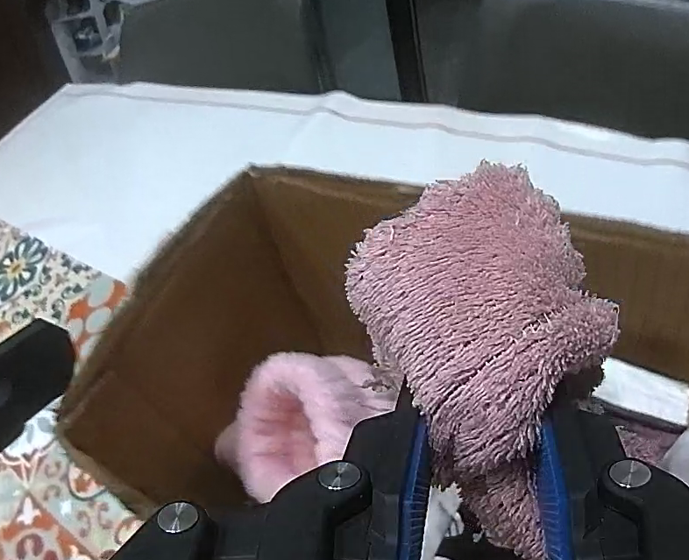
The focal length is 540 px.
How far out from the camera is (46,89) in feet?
6.080

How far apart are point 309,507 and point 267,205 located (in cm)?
18.6

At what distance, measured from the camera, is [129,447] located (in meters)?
0.199

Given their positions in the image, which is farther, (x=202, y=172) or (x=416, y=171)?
(x=202, y=172)

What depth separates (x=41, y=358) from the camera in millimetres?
109

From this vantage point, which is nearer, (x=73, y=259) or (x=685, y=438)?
(x=685, y=438)

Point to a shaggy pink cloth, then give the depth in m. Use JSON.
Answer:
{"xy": [486, 318], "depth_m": 0.099}

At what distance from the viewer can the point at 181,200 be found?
1.668 ft

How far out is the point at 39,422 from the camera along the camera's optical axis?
1.208 ft

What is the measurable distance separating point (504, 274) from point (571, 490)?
47 millimetres

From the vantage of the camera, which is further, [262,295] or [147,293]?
[262,295]

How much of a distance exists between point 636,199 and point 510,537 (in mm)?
342

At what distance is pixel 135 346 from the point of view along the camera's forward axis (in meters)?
0.201

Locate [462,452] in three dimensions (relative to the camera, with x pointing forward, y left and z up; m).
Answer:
(0.094, -0.020, -0.032)

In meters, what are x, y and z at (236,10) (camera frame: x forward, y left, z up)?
(0.627, 0.156, 0.336)

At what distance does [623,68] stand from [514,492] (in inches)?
17.84

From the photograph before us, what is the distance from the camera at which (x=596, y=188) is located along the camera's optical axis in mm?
386

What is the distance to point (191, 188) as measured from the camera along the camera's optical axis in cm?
51.6
